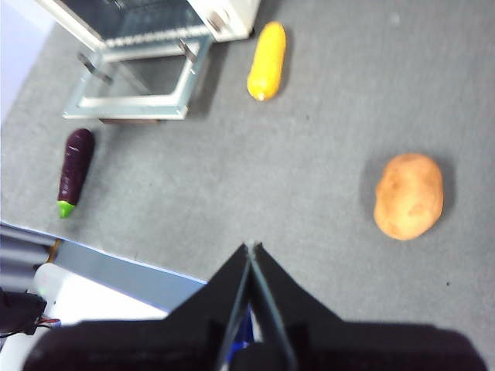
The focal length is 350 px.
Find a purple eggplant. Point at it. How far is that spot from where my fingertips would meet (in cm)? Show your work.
Where the fingertips would meet: pixel (253, 251), depth ≈ 13.4 cm
Purple eggplant: pixel (75, 170), depth ≈ 62.5 cm
Forward = object depth − fingertip depth = 62.5 − 13.4 = 49.1 cm
Right of the fingertips ≈ -31.8 cm
Down from the fingertips ≈ -5.1 cm
Distance = √(forward² + right² + down²) = √(49.1² + (-31.8)² + (-5.1)²) = 58.7 cm
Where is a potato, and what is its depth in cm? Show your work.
Position in the image: (410, 195)
Edge pixels: (408, 153), (408, 239)
Size in pixels = 239 − 153 = 86 px
True size ≈ 9.0 cm
Depth = focal length × true size / size in pixels = 350 × 9.0 / 86 = 36.6 cm
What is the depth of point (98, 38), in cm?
67.7
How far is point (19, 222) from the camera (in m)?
0.684
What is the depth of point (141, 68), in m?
0.688
